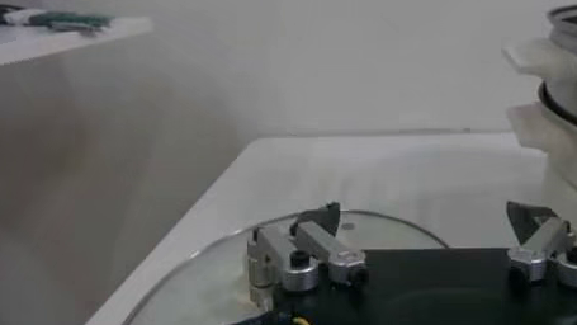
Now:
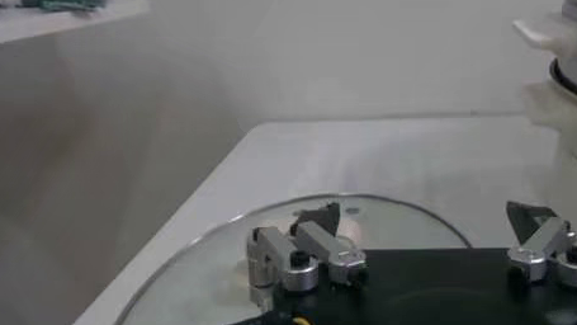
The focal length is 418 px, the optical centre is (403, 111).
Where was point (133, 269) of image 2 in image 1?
[133, 283]
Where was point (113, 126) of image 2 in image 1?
[113, 139]
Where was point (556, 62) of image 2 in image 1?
[544, 85]
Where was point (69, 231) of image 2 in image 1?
[65, 243]
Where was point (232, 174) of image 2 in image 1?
[231, 189]
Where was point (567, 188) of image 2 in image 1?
[556, 207]
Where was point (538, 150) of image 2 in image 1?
[530, 167]
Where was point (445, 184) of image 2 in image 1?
[439, 201]
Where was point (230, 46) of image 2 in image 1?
[230, 62]
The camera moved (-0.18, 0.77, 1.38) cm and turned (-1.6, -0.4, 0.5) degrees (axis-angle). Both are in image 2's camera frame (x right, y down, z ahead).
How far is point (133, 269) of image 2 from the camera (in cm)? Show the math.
In image 1: (133, 283)
Lens distortion: small
Without the rotation = (133, 283) rotated by (1.6, 0.4, -0.5) degrees = (141, 271)
Disparity in x = 141 - 133 = 8 px, too small to triangulate
Depth by eye ~ 36.8 cm
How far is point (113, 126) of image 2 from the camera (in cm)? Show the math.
In image 1: (113, 139)
Lens distortion: small
Without the rotation = (113, 139) rotated by (1.6, 0.4, -0.5) degrees = (118, 130)
Disparity in x = 118 - 113 = 5 px, too small to triangulate
Depth by eye ~ 70.0 cm
